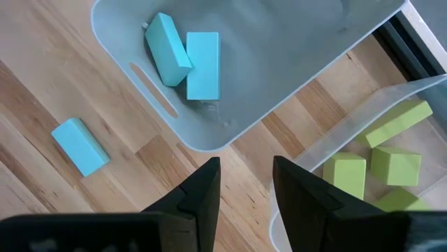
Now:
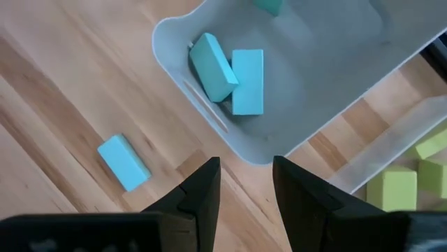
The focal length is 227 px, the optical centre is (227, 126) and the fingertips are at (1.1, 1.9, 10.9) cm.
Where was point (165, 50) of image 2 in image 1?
[111, 30]
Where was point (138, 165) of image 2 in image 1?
[95, 150]
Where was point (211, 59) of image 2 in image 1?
[165, 41]
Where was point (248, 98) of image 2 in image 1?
[203, 83]
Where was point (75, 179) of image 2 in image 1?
[32, 165]
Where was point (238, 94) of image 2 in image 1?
[192, 79]
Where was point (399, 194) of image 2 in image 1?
[349, 181]
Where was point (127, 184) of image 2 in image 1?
[84, 168]
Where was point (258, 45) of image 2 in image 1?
[216, 27]
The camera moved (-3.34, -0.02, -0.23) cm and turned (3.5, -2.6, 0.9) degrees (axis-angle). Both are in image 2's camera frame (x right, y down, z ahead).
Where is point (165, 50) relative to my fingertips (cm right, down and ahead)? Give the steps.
In image 1: (111, 30)
Lens distortion: small
Corrected for the turn = (111, 30) rotated by (-3.5, 2.6, -0.9) degrees = (125, 49)
Parallax in x = 125 - 165 = -40 px
Pixels from centre = 125 - 227 = -102 px
Depth = (focal length * move right - pixels from centre * move ahead) / parallax = (227 * (-3.34) - (-102) * (-0.23)) / (-40) = (-758.18 - 23.46) / (-40) = -781.64 / (-40) = 19.5 cm
Right of the camera = (x - centre x) * depth / focal length = (165 - 227) * 19.5 / 227 = -5.3 cm
Down from the camera = (y - centre y) * depth / focal length = (50 - 126) * 19.5 / 227 = -6.5 cm
From the fingertips = (right, down, depth) - fingertips = (-5.3, -6.5, 19.5) - (1.1, 1.9, 10.9) = (-6.4, -8.4, 8.6) cm
Between the fingers? no
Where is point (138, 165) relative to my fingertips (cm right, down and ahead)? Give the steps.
In image 1: (95, 150)
Lens distortion: small
Corrected for the turn = (95, 150) rotated by (-3.5, 2.6, -0.9) degrees = (108, 165)
Parallax in x = 108 - 138 = -30 px
Pixels from centre = 108 - 227 = -119 px
Depth = (focal length * move right - pixels from centre * move ahead) / parallax = (227 * (-3.34) - (-119) * (-0.23)) / (-30) = (-758.18 - 27.37) / (-30) = -785.55 / (-30) = 26.2 cm
Right of the camera = (x - centre x) * depth / focal length = (138 - 227) * 26.2 / 227 = -10.3 cm
Down from the camera = (y - centre y) * depth / focal length = (165 - 126) * 26.2 / 227 = 4.5 cm
From the fingertips = (right, down, depth) - fingertips = (-10.3, 4.5, 26.2) - (1.1, 1.9, 10.9) = (-11.4, 2.6, 15.3) cm
Between the fingers? no
